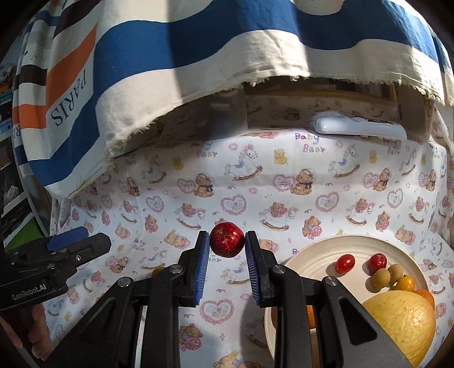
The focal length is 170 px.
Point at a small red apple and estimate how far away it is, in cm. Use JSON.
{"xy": [226, 237], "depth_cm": 11.8}
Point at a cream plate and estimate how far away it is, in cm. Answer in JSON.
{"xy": [314, 262], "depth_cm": 17.1}
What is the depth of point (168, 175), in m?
0.236
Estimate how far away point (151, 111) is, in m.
0.124
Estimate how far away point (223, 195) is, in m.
0.235
